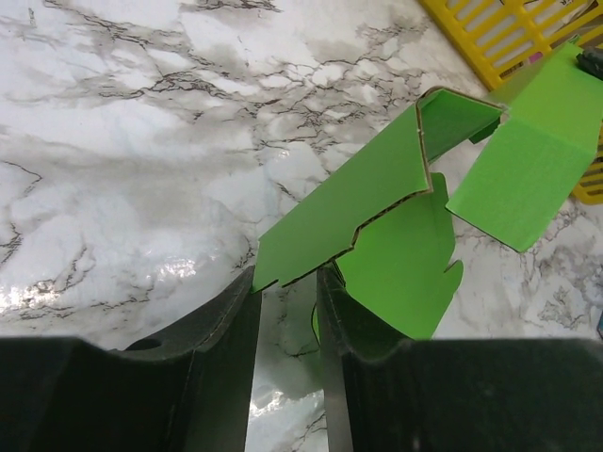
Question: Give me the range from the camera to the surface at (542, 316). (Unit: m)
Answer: 0.341 m.

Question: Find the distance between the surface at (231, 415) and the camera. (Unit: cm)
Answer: 9.1 cm.

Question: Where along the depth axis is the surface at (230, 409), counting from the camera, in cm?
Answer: 9.0 cm.

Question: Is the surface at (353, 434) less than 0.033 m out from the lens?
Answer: No.

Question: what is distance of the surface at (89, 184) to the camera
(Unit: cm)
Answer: 16.8 cm.

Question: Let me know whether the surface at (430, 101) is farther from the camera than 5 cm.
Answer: Yes.

